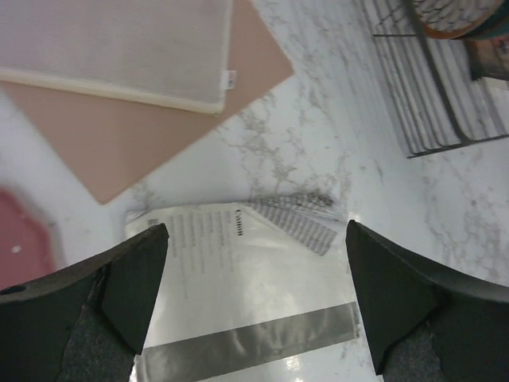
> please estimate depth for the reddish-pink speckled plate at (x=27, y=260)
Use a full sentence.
The reddish-pink speckled plate is at a depth of 29.4 cm.
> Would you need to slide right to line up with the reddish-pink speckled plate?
no
